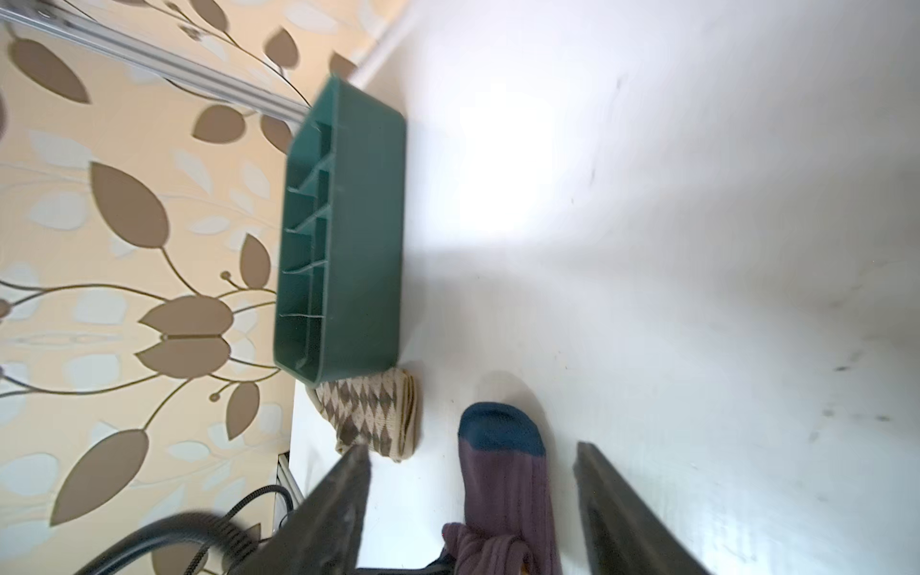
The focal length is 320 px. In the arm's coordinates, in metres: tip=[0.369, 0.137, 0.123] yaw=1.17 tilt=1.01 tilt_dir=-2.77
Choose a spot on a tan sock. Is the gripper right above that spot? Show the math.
Tan sock: at (372, 412)
Spot straight below the gripper: (628, 410)
Offset right in the image ≈ -0.294 m
Offset up in the image ≈ -0.042 m
Image right, in the arm's axes = (cos(yaw), sin(yaw)) = (cos(1.17), sin(1.17)) = (0.390, 0.921)
Image up, in the arm's axes = (-sin(yaw), cos(yaw)) = (-0.921, 0.390)
Move = offset right × image right + offset up × image up = -0.294 × (0.390, 0.921) + (-0.042) × (-0.921, 0.390) = (-0.076, -0.287) m
Target = tip + move = (0.369, 0.137) + (-0.076, -0.287) = (0.293, -0.150) m
Distance to move = √((-0.076)² + (-0.287)²) = 0.297 m
Lined up (within 0.02 m)? 0.297 ≥ 0.02, so no
